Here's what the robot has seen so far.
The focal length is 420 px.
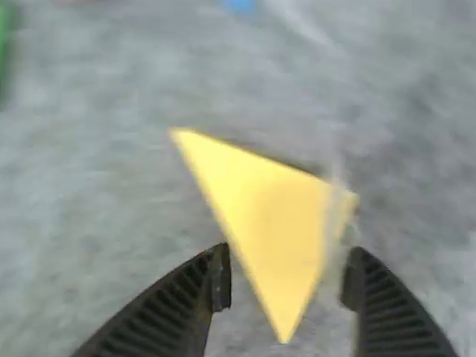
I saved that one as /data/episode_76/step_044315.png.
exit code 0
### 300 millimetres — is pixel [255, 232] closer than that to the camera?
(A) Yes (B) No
A

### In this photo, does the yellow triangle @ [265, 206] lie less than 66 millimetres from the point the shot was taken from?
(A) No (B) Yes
A

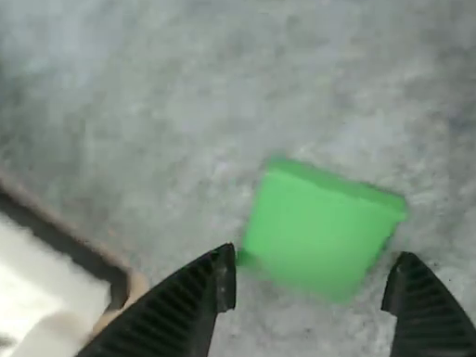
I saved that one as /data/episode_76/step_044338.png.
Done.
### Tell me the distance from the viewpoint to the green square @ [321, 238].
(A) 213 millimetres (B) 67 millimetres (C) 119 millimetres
C

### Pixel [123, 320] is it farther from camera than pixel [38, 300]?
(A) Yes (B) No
B

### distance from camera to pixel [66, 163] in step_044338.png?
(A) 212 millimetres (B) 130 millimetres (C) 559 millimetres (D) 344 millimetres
B

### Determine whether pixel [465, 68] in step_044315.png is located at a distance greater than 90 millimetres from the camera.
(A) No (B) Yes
B

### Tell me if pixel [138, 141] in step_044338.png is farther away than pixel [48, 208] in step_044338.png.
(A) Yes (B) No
B

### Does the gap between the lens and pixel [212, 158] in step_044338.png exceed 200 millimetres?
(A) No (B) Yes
A

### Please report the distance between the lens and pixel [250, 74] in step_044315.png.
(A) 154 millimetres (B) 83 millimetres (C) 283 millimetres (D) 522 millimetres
A

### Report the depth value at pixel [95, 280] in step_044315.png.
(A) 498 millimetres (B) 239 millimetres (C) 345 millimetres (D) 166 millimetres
D

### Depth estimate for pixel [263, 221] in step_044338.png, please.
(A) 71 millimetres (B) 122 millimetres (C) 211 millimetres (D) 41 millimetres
B

